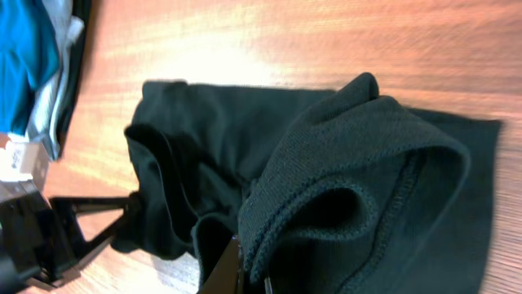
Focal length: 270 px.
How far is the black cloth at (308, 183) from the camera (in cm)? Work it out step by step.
Actual size ≈ 30.7 cm
Edge pixels: (139, 183), (492, 183)
Size in pixels = 492 - 139 = 353 px
Depth = focal length × actual size / size in pixels = 270 × 30.7 / 353 = 23.5 cm
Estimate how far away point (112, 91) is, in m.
0.388
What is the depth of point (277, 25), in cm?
27.1
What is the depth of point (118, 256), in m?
0.357
